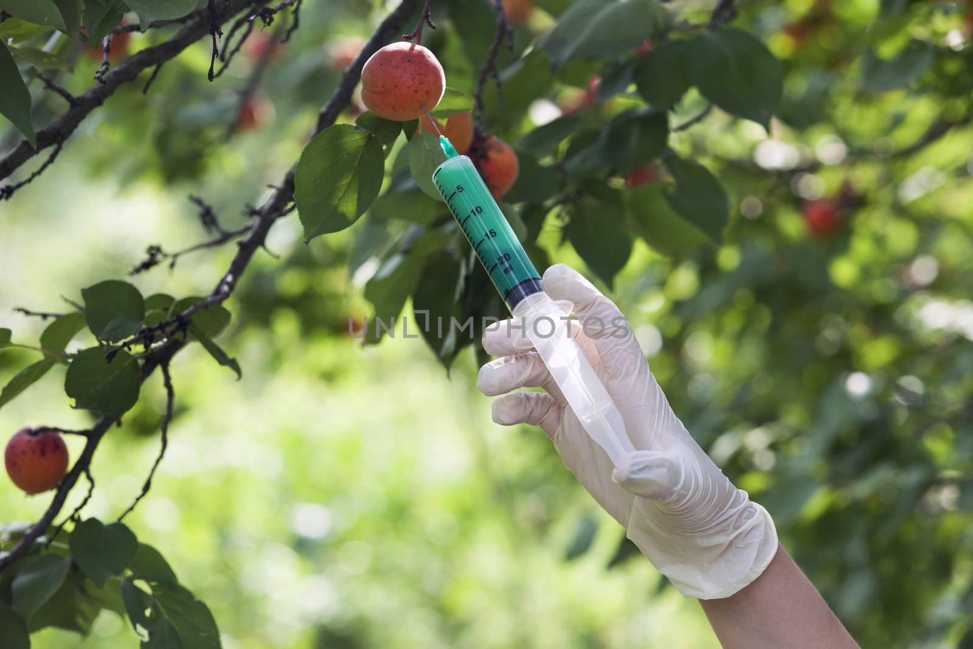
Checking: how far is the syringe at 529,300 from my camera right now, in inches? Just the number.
25.5
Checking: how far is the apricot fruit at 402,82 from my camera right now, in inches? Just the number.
23.2
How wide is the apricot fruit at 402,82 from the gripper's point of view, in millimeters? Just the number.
41
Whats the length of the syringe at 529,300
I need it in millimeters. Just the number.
210
